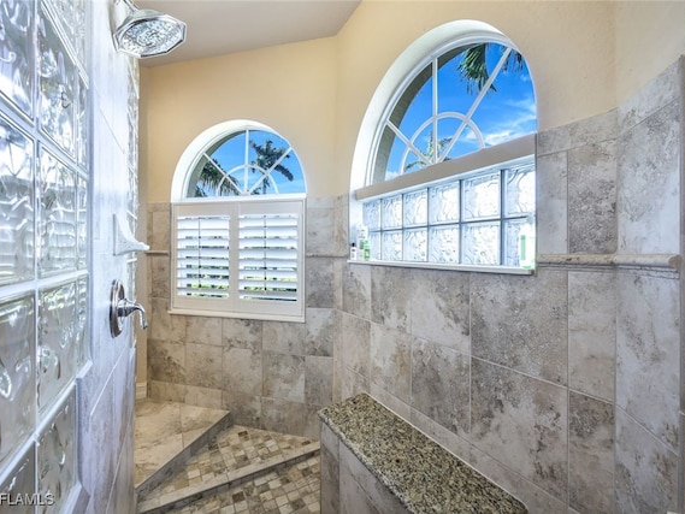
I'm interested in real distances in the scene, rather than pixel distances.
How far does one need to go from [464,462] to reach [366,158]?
1654 mm

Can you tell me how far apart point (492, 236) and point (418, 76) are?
1.01m

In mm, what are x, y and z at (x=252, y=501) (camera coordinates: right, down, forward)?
(-490, 1338, 1791)

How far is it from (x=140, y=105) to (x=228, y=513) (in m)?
2.81

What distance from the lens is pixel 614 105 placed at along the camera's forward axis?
2.73ft

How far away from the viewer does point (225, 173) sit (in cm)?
263

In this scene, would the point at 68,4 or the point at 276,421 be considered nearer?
the point at 68,4

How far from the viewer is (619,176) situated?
82 centimetres

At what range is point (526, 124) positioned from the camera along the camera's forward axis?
1.15m

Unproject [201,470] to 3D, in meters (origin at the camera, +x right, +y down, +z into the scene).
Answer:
(-0.84, 1.27, 1.97)

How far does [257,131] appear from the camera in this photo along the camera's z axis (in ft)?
8.34

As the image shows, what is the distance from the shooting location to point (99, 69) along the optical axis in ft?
2.89

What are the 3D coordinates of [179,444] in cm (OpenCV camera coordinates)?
(-101, 118, 207)

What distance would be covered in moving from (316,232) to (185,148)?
125 centimetres

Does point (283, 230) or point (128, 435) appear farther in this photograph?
point (283, 230)

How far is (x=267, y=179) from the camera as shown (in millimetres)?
2497

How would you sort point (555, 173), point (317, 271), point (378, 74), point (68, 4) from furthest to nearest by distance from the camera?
1. point (317, 271)
2. point (378, 74)
3. point (555, 173)
4. point (68, 4)

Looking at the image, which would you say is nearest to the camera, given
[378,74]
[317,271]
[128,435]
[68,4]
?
[68,4]

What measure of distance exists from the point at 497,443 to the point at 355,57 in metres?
2.10

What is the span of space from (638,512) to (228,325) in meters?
2.32

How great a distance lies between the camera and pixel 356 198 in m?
2.01

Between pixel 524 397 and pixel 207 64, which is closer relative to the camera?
pixel 524 397

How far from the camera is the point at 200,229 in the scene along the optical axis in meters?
2.56
